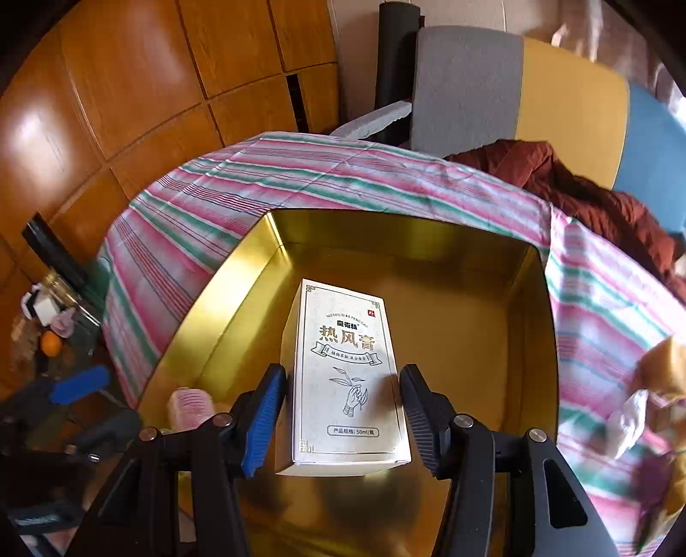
Input: Would you say the gold tray near x=462, y=300 lies more than 40 cm from where the camera is?
A) No
B) Yes
Output: A
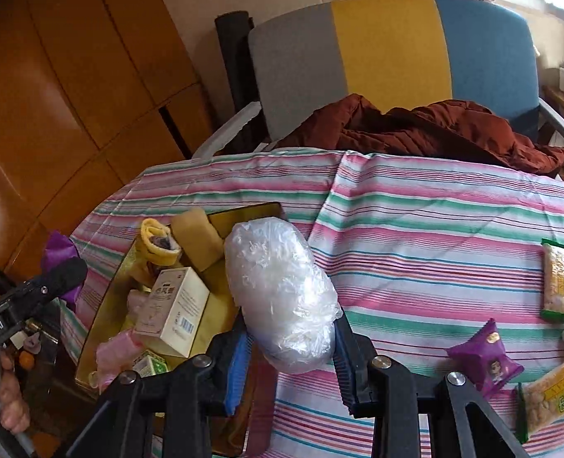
Input: Would you say the striped cloth near x=436, y=226 lies more than 10 cm from where the camera is?
A) Yes
B) No
Output: A
